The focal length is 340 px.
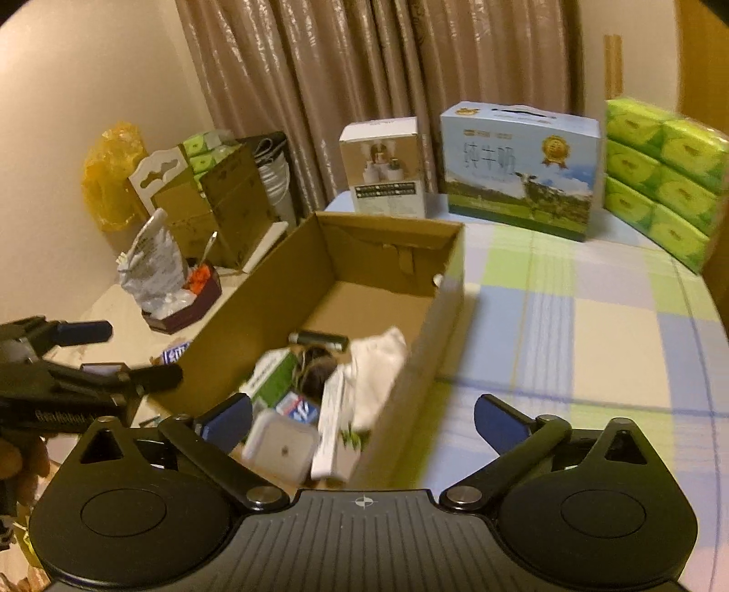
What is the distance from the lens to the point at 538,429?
8.4 cm

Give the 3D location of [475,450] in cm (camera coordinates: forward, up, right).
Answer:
(32.1, -14.0, 11.6)

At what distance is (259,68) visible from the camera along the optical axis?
1.293 meters

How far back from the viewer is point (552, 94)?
3.316ft

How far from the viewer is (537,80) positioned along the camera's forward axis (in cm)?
100.4

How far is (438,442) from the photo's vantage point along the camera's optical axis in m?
0.337

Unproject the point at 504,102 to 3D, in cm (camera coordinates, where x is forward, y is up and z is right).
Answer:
(110.4, 86.6, 57.3)

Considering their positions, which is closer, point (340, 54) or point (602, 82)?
point (602, 82)

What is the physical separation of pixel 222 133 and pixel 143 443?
4.992 ft

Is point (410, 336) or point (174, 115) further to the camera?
point (174, 115)

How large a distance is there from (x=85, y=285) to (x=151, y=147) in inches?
30.47

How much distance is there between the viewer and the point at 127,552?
0.034 meters

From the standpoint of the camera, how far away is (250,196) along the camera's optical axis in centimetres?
129.2

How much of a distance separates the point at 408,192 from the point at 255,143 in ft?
3.741

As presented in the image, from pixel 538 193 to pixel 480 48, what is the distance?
0.949 metres

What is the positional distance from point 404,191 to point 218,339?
1.347ft

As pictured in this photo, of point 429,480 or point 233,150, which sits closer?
point 429,480

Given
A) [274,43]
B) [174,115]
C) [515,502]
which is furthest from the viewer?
[174,115]

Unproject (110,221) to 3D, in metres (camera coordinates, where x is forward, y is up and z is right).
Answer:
(1.166, 0.416, -1.123)

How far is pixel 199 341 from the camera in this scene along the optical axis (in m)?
0.328

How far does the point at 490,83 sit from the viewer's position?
104.9 centimetres

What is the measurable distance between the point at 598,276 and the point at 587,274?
0.019m

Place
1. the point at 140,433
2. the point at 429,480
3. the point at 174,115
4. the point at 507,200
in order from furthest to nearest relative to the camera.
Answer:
1. the point at 174,115
2. the point at 507,200
3. the point at 429,480
4. the point at 140,433
